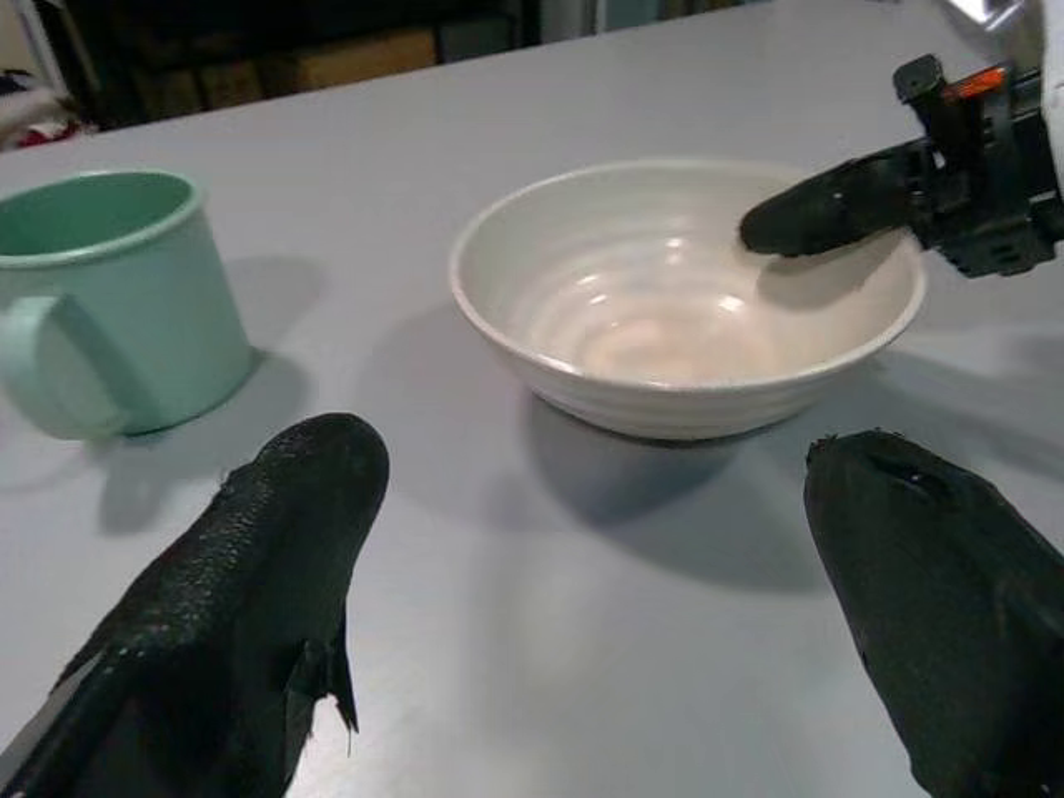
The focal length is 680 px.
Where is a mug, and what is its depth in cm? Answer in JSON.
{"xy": [100, 298], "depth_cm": 23.1}
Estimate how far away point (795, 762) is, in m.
0.172
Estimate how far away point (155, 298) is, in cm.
24.4
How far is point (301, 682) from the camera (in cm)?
7.2
